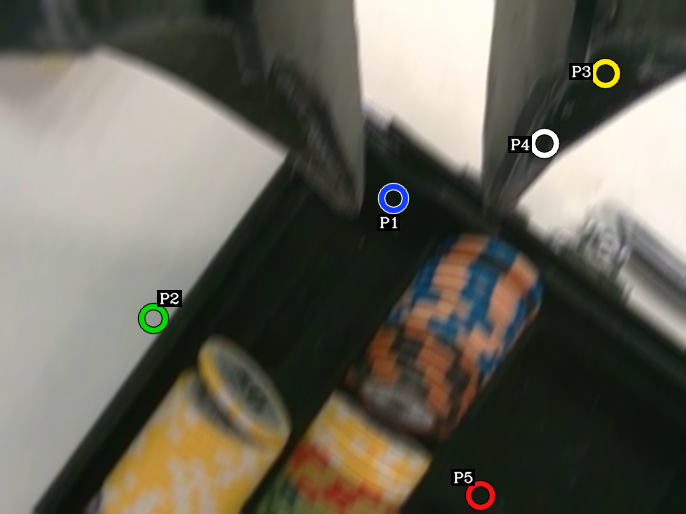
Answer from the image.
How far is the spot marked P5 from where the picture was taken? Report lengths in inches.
9.9 inches.

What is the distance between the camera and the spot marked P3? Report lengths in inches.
2.9 inches.

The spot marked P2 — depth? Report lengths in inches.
9.9 inches.

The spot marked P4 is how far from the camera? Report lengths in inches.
3.9 inches.

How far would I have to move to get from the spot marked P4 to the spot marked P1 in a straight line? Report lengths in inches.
5.2 inches.

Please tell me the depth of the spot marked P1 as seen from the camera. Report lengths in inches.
9.1 inches.

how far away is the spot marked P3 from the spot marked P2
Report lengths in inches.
8.0 inches.

